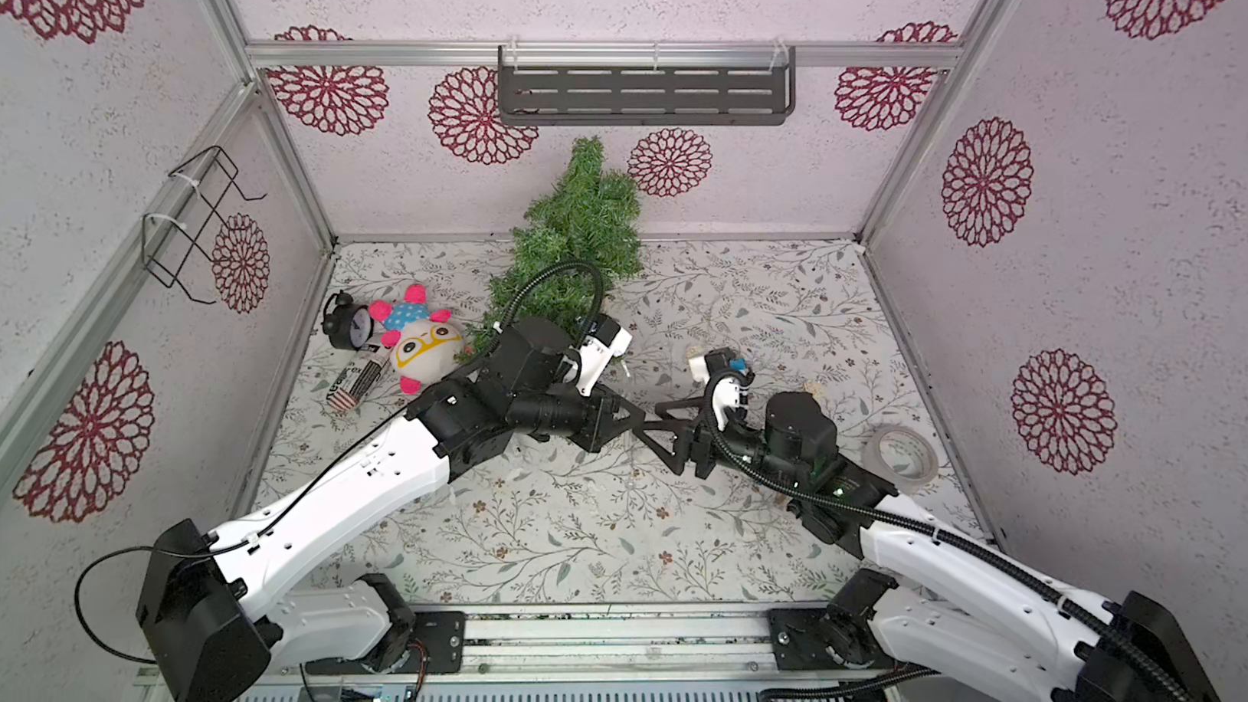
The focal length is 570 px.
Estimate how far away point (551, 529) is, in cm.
85.4
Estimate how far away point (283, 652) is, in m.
0.501
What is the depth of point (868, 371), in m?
1.026
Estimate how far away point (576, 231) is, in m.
0.914
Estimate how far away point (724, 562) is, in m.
0.825
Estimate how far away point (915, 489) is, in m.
0.878
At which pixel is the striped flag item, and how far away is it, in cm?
(348, 387), 96.6 cm
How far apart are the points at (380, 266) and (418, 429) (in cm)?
75.1
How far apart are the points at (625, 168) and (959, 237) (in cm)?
61.6
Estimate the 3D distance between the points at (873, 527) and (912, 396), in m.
0.541
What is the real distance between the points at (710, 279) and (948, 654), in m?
0.724
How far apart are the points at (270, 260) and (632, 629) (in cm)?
87.6
